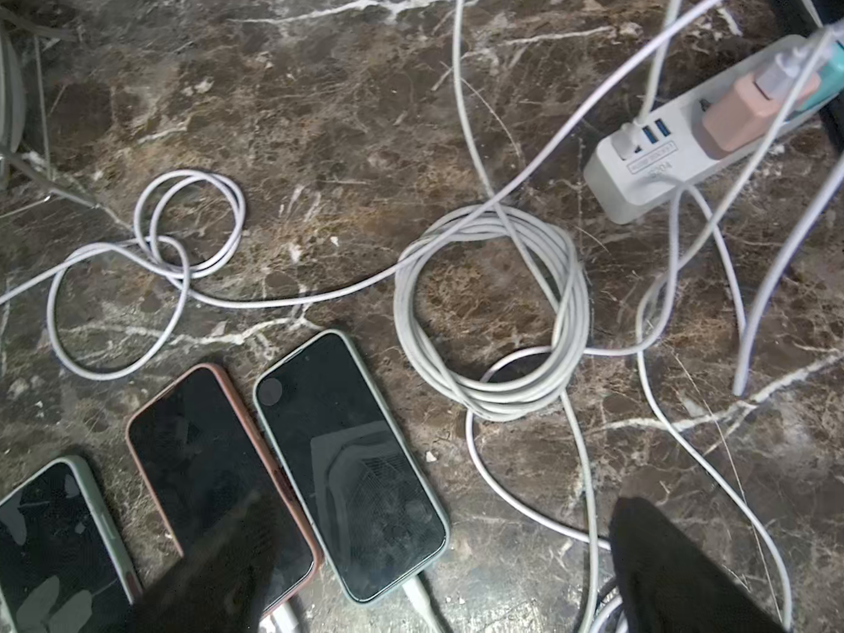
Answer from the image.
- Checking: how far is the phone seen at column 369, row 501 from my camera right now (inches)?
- Somewhere near 9.9in.
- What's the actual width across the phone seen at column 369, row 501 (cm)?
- Just about 7.4cm.
